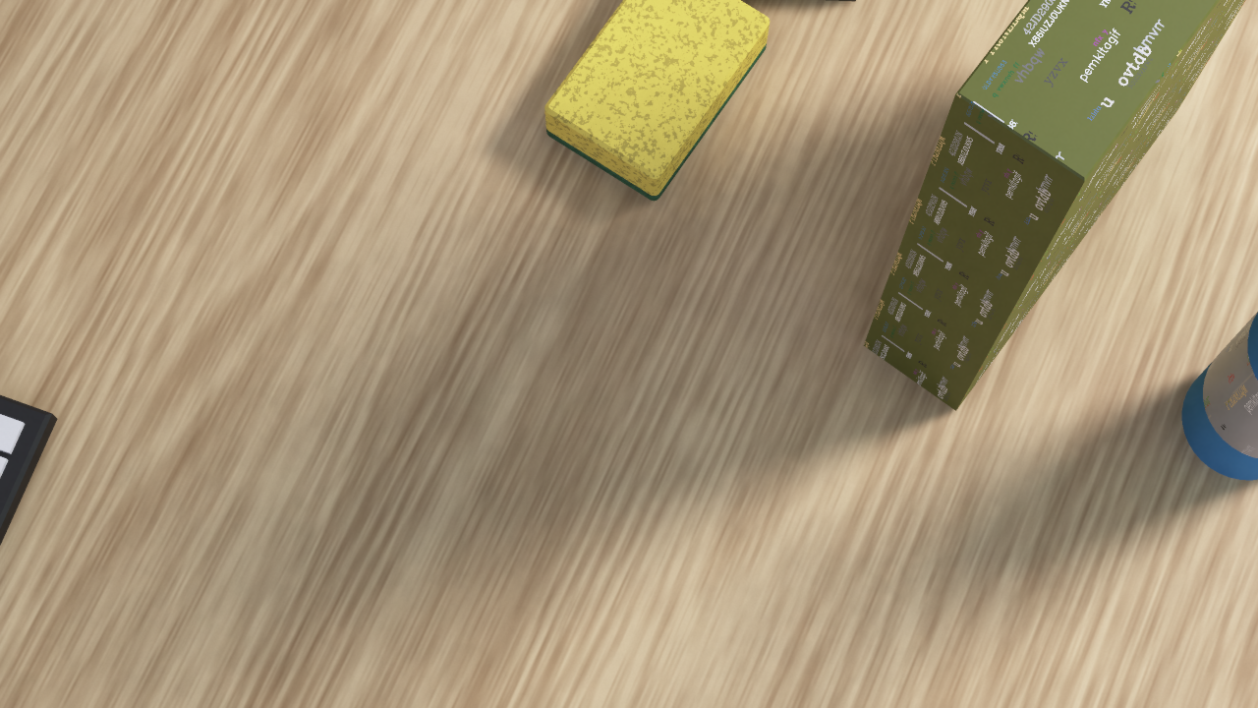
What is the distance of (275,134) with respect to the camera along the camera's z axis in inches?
42.84

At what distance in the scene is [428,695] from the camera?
3.300 feet

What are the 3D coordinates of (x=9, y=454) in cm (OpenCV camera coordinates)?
(-29.5, 4.8, 102.4)

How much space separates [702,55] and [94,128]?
0.309 meters

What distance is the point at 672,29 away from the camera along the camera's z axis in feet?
3.510

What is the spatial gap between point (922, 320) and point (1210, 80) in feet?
0.790

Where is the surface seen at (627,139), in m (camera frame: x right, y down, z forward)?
(-0.001, -0.105, 1.053)

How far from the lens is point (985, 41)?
43.48 inches

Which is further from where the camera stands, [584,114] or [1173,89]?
[584,114]

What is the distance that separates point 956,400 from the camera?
40.68 inches

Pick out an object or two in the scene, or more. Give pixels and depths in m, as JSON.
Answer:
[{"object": "box", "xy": [1032, 172], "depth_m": 0.777}]

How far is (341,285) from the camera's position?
106.5 cm

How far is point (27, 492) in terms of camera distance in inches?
40.69

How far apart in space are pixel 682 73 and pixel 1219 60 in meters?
0.279

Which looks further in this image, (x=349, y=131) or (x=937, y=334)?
(x=349, y=131)

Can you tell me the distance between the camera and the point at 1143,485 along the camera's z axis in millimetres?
1037

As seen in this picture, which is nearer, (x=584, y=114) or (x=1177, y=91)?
(x=1177, y=91)

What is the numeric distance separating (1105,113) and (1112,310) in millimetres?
314
